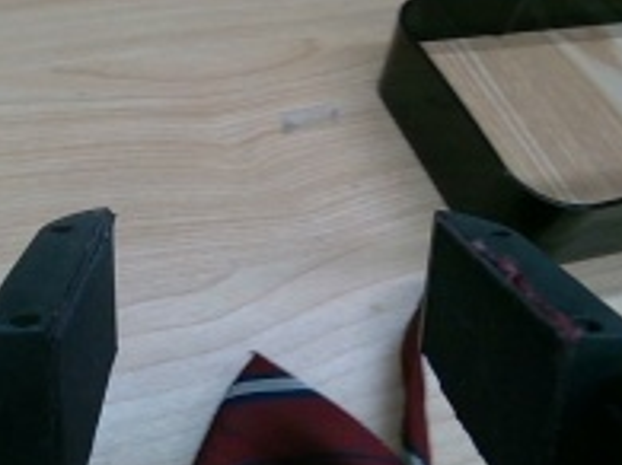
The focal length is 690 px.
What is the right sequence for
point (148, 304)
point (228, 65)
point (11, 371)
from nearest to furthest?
point (11, 371), point (148, 304), point (228, 65)

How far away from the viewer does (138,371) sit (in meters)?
0.171

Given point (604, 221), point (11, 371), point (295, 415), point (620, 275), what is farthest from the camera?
point (620, 275)

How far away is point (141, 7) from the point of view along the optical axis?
0.260 metres

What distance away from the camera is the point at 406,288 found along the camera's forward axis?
0.675ft

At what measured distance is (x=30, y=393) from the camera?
6.8 cm

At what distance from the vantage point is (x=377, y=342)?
193mm

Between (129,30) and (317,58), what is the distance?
71 mm

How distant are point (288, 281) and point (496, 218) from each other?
6.2 cm

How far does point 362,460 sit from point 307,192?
92 mm

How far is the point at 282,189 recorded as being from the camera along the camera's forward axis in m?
0.219

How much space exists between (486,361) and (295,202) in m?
0.134

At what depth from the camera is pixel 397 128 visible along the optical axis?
0.247 metres

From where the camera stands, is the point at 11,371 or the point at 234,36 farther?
the point at 234,36

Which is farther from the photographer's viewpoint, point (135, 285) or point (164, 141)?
point (164, 141)

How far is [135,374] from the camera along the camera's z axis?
0.170 m

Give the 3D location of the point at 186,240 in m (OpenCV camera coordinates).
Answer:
(-0.037, 0.002, 0.199)

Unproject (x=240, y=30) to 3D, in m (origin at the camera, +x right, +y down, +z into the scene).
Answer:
(-0.027, -0.078, 0.264)

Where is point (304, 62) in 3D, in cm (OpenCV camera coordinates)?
(-0.3, -6.4, 26.0)

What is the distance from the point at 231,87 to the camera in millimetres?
243

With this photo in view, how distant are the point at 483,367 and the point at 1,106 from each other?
18.4cm

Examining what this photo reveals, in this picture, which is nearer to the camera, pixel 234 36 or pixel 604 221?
pixel 604 221

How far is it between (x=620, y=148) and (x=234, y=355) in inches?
6.02
